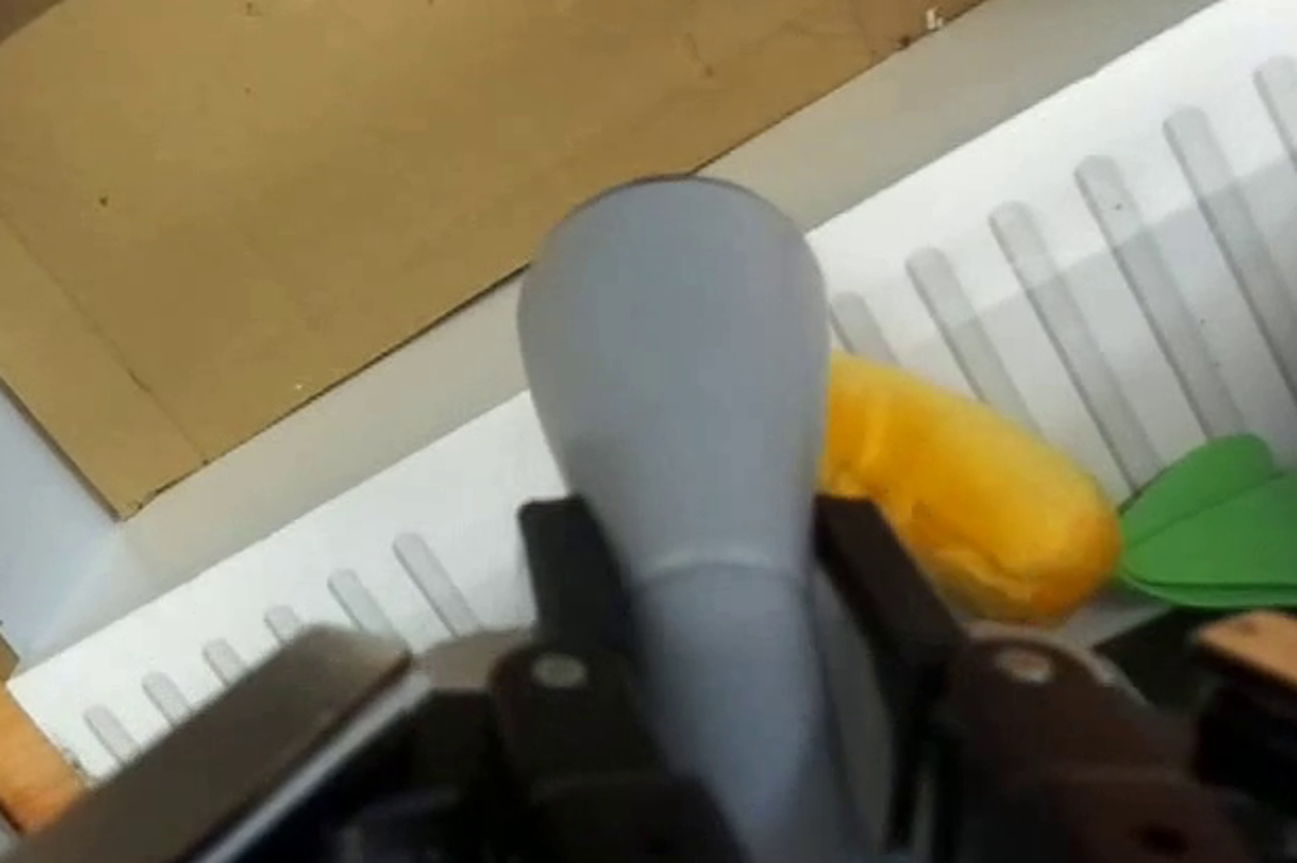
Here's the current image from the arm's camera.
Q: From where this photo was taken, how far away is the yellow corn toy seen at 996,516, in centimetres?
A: The depth is 29.8 centimetres.
